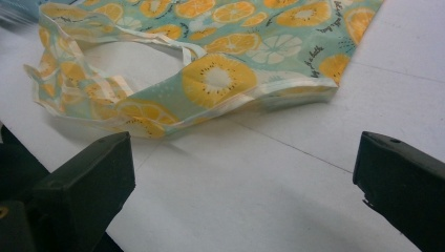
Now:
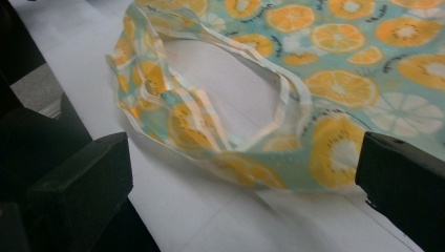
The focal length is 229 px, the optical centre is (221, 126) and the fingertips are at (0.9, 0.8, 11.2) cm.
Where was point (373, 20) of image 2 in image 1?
out of view
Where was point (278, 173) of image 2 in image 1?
[164, 105]
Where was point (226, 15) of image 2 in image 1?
[141, 16]
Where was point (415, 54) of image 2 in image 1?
[289, 8]
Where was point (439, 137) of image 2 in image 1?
[299, 56]
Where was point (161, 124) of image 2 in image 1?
[85, 113]
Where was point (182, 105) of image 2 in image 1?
[93, 84]
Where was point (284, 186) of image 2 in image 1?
[177, 119]
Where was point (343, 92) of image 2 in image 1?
[234, 47]
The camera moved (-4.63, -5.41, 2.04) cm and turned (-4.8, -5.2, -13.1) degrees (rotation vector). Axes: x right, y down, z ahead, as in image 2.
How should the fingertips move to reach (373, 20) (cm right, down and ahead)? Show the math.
Match in image 1: out of view, so can't triangulate
Depth ≈ 22.9 cm
Right of the camera ≈ 15.4 cm
Down from the camera ≈ -10.7 cm
From the fingertips = (right, down, depth) - fingertips = (15.4, -10.7, 22.9) - (0.9, 0.8, 11.2) = (14.5, -11.5, 11.7) cm
Between the fingers? no
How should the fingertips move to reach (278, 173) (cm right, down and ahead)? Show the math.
Match in image 1: (164, 105)
Lens distortion: small
Without the rotation = (164, 105) rotated by (4.8, 5.2, 13.1) degrees = (193, 76)
Parallax in y = 76 - 173 = -97 px
Pixels from centre = 76 - 126 = -50 px
Depth = (focal length × move down - pixels from centre × move ahead) / parallax = (229 × (-5.41) - (-50) × 2.04) / (-97) = (-1238.89 - (-102)) / (-97) = -1136.89 / (-97) = 11.7 cm
Right of the camera = (x - centre x) × depth / focal length = (278 - 221) × 11.7 / 229 = 2.9 cm
Down from the camera = (y - centre y) × depth / focal length = (173 - 126) × 11.7 / 229 = 2.4 cm
From the fingertips = (right, down, depth) - fingertips = (2.9, 2.4, 11.7) - (0.9, 0.8, 11.2) = (2.0, 1.6, 0.5) cm
Between the fingers? maybe
